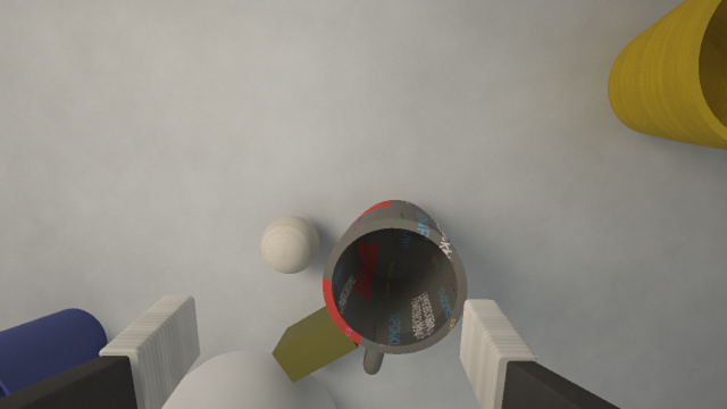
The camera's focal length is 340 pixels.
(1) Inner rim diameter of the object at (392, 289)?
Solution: 6.2 centimetres.
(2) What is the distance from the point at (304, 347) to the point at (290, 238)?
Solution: 7.9 centimetres.
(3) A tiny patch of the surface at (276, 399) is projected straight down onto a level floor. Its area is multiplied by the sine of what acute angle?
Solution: 4 degrees.
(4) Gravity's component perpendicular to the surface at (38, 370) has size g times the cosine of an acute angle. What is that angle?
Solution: 82 degrees.
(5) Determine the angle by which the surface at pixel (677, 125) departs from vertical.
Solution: 7 degrees.
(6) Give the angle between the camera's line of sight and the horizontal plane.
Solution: 78 degrees.
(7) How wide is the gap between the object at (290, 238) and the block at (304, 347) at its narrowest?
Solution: 3.6 centimetres.
